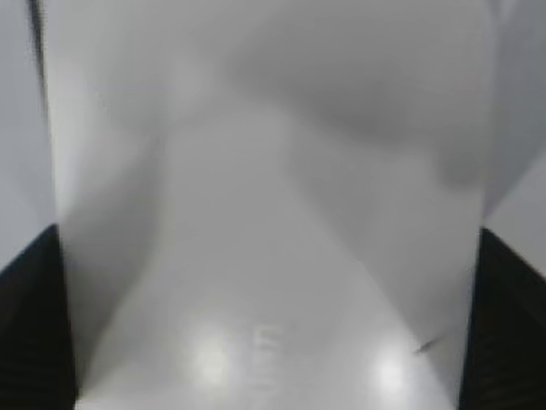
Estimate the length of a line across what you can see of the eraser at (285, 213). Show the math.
Real size ≈ 5.8 cm
Edges: (58, 213), (481, 213)
Apparent size = 481 − 58 = 423 px
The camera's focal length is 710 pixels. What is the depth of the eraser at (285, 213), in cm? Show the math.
Depth = focal length × real size ÷ apparent size = 710 × 5.8 ÷ 423 = 9.7 cm
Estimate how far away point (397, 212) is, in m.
0.10
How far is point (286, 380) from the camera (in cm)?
10.6
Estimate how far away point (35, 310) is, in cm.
9.1
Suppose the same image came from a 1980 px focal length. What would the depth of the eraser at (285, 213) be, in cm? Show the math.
Depth = focal length × real size ÷ apparent size = 1980 × 5.8 ÷ 423 = 27.1 cm
